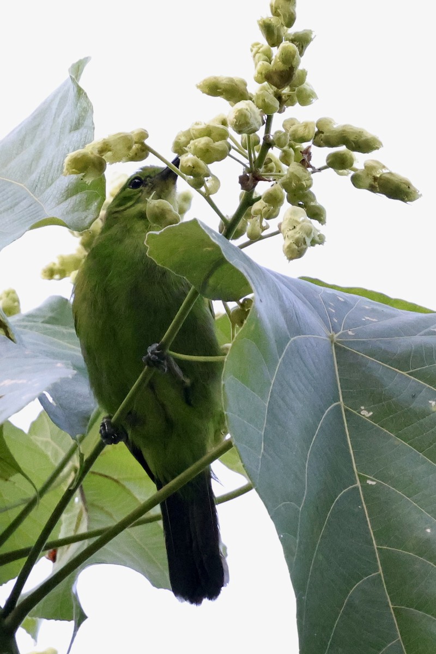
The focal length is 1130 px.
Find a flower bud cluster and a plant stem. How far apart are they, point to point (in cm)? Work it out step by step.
Flower bud cluster: pixel (107, 153), depth ≈ 42.4 cm
Plant stem: pixel (110, 535), depth ≈ 43.7 cm
Difference in the image plane ≈ 14.5 cm
Depth difference = 43.7 − 42.4 = 1.3 cm
Straight-line distance = √(difference in the image plane² + depth difference²) = √(14.5² + 1.3²) = 14.6 cm
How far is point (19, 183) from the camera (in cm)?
48.4
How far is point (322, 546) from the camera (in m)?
0.37
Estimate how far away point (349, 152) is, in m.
0.41
